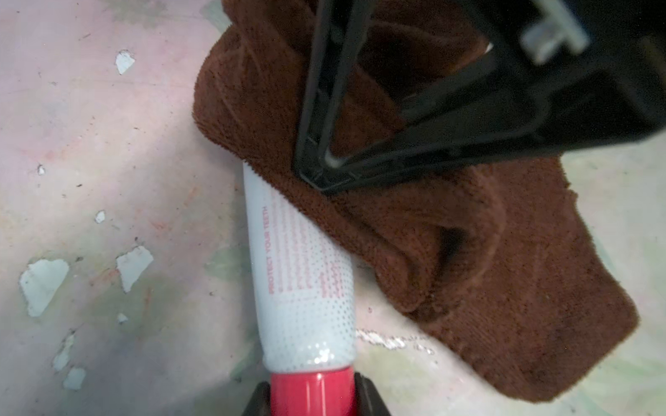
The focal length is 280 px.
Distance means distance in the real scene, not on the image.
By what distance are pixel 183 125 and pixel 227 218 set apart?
46 millimetres

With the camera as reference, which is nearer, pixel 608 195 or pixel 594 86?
pixel 594 86

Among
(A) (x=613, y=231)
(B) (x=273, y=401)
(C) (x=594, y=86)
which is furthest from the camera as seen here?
(A) (x=613, y=231)

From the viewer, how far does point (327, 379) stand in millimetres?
75

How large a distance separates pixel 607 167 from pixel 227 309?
16.9 centimetres

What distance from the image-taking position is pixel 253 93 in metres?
0.085

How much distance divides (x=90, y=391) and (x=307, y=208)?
0.315ft

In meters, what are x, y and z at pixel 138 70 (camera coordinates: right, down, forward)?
(-0.092, -0.061, 0.129)

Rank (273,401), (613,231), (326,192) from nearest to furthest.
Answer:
(273,401), (326,192), (613,231)

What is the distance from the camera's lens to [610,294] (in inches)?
4.36

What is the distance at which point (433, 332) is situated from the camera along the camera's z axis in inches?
4.08

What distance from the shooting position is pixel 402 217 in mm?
94

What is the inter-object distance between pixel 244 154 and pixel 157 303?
0.203ft

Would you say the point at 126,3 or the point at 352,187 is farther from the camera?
the point at 126,3

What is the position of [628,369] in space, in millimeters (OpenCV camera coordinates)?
(107, 55, 108)

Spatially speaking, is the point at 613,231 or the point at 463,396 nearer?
the point at 463,396

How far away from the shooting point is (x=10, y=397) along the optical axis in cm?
8.7

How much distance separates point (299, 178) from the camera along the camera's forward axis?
0.094 m

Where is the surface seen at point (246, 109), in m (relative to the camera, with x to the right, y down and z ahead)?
(-0.028, -0.029, 0.087)

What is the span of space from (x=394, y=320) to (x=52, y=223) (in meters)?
0.140

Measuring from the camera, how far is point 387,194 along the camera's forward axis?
0.093 meters

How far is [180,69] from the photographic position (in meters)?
0.130

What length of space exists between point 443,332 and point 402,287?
22 mm
